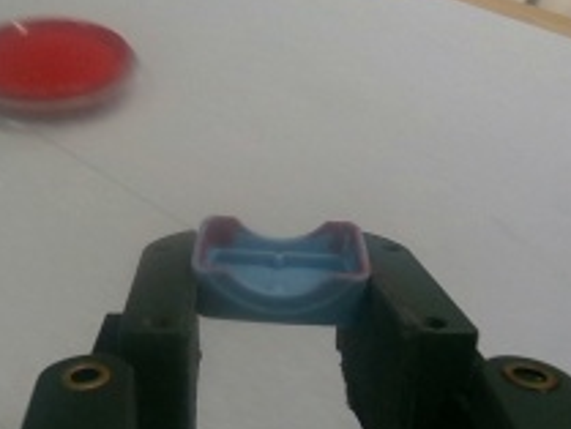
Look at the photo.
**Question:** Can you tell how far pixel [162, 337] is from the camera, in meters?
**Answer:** 0.060

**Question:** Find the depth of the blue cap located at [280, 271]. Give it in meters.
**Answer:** 0.081

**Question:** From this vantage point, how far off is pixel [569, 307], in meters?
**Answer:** 0.212

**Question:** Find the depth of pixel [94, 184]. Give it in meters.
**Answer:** 0.222

